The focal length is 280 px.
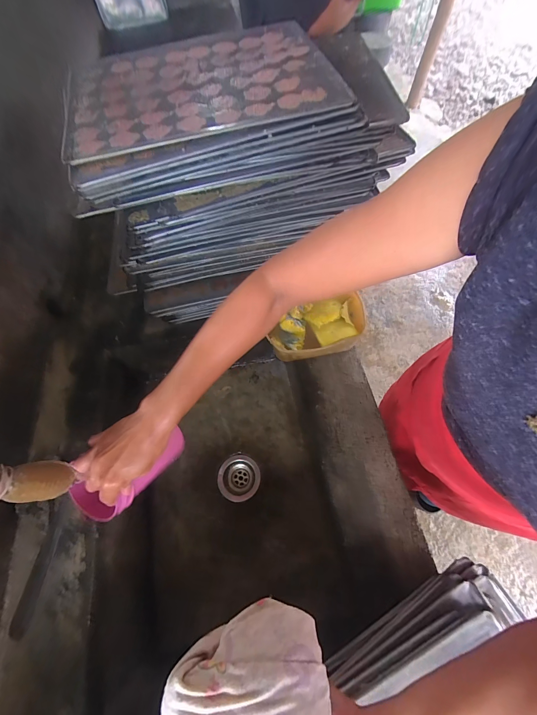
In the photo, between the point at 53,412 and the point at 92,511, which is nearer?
the point at 92,511

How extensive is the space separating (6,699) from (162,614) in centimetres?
25.3

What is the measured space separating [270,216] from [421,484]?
635 millimetres

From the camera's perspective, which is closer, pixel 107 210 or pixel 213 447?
pixel 107 210

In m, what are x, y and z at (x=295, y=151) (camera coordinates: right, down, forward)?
(0.043, -0.329, 0.448)

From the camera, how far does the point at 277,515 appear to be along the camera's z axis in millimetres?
699

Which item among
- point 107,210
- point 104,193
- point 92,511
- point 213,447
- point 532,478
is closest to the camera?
point 532,478

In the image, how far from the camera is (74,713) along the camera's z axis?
0.395m

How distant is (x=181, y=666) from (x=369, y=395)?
0.486m

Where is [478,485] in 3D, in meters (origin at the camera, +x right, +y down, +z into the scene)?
(0.258, 0.158, 0.344)

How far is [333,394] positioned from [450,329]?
123.9 centimetres

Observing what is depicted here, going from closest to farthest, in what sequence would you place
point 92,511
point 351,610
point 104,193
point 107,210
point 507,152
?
point 507,152 → point 92,511 → point 104,193 → point 107,210 → point 351,610

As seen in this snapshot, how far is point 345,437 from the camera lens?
0.535 metres

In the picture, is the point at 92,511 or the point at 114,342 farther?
the point at 114,342

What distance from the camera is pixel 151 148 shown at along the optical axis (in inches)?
16.52

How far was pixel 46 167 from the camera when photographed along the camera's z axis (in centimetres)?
80.0

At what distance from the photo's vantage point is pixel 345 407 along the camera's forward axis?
55.9 cm

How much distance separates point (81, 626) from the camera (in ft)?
1.448

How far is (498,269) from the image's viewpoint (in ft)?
0.567

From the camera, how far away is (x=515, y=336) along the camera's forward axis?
0.191m

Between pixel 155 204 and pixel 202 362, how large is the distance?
1.096ft

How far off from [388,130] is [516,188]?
0.409m

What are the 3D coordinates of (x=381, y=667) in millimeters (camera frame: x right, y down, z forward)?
(129, 351, 317)
